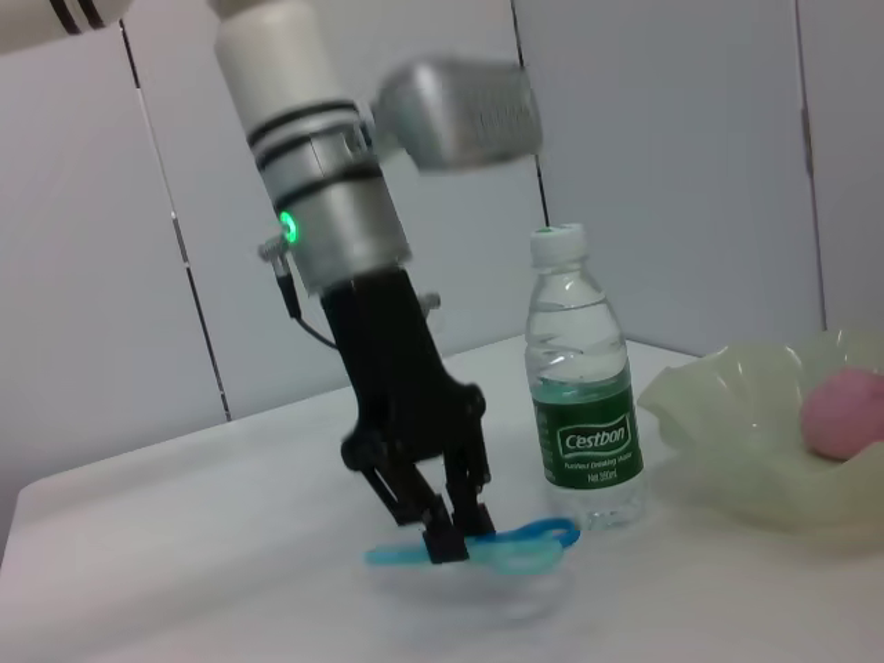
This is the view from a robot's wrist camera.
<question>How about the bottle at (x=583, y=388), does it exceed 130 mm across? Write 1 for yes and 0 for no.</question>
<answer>0</answer>
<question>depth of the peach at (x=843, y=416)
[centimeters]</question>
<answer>50.9 cm</answer>
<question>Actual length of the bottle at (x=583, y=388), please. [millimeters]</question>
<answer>176 mm</answer>
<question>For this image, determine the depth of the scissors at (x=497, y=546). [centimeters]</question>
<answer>39.3 cm</answer>
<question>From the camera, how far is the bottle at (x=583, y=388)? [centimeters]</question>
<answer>47.2 cm</answer>
